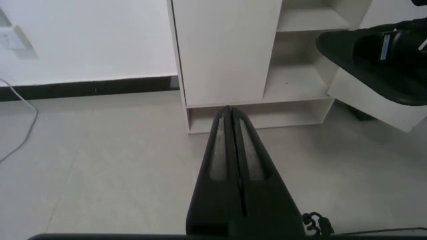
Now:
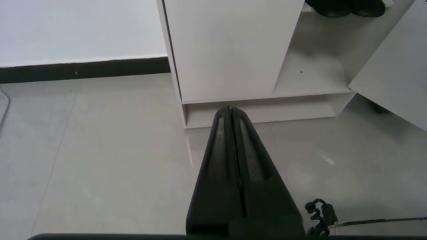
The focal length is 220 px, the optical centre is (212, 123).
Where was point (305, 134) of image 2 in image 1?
[295, 137]
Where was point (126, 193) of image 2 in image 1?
[136, 186]
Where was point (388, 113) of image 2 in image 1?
[370, 120]
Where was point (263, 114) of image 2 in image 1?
[257, 121]
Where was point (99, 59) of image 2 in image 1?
[116, 77]
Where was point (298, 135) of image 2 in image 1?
[288, 138]
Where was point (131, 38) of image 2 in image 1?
[144, 60]
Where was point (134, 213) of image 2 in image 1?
[142, 203]
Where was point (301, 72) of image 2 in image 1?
[286, 83]
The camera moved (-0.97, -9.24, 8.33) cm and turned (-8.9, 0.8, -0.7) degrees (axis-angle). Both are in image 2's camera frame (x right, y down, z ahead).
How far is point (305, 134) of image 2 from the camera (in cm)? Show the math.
Match in image 1: (295, 137)
Lens distortion: small
Without the rotation = (295, 137) rotated by (8.9, -0.8, 0.7) degrees = (292, 104)
Shift in y = 104 - 134 = -30 px
Pixels from centre = 104 - 123 = -19 px
Depth = (focal length × move down - pixels from centre × move ahead) / shift = (220 × (-9.24) - (-19) × 8.33) / (-30) = (-2032.8 - (-158.27)) / (-30) = -1874.53 / (-30) = 62.5 cm
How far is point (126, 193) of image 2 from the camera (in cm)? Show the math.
Match in image 1: (136, 186)
Lens distortion: small
Without the rotation = (136, 186) rotated by (8.9, -0.8, 0.7) degrees = (134, 150)
Shift in y = 150 - 193 = -43 px
Pixels from centre = 150 - 123 = 27 px
Depth = (focal length × move down - pixels from centre × move ahead) / shift = (220 × (-9.24) - 27 × 8.33) / (-43) = (-2032.8 - 224.91) / (-43) = -2257.71 / (-43) = 52.5 cm
